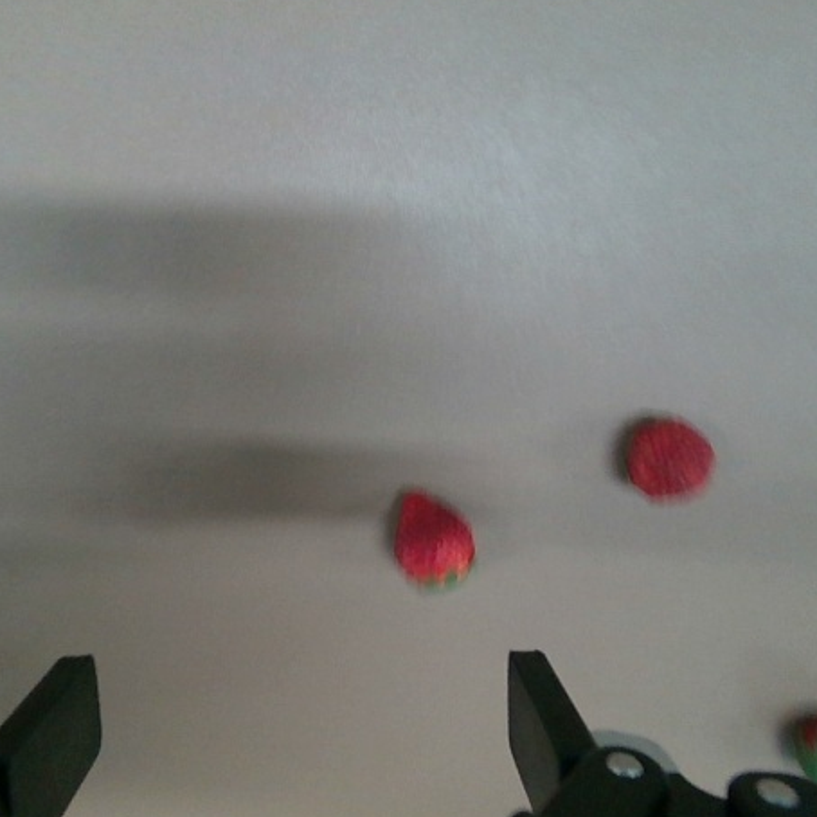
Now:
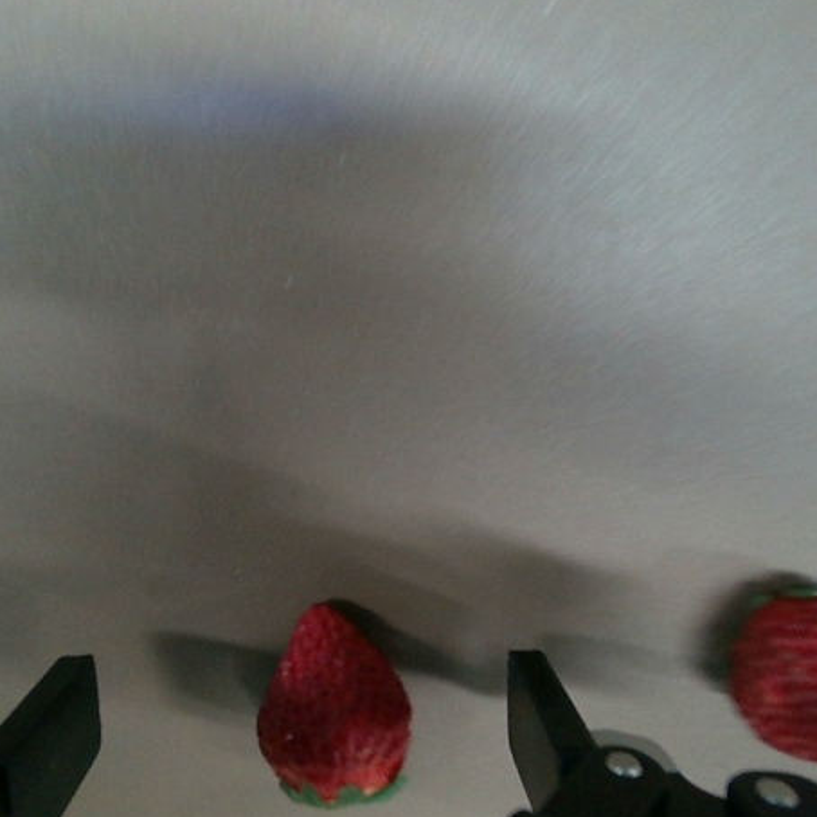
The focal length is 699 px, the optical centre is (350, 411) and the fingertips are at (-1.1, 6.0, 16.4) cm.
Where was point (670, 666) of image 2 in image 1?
[591, 481]
